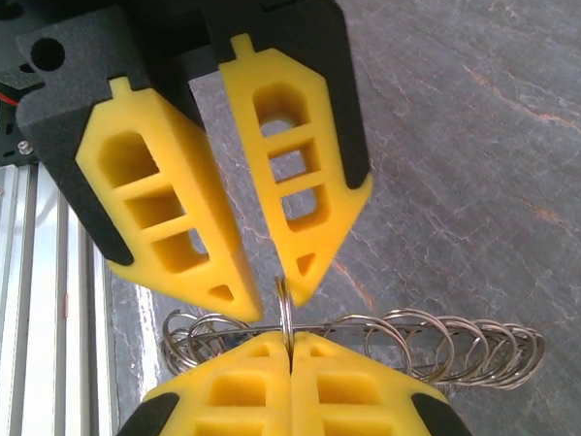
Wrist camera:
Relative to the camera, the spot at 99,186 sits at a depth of 3.2 in.
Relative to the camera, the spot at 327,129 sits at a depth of 3.2 in.
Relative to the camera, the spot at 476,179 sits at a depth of 13.0 in.
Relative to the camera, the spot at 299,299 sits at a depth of 3.8 in.
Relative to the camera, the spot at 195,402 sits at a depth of 2.4 in.
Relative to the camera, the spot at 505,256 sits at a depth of 11.6 in.
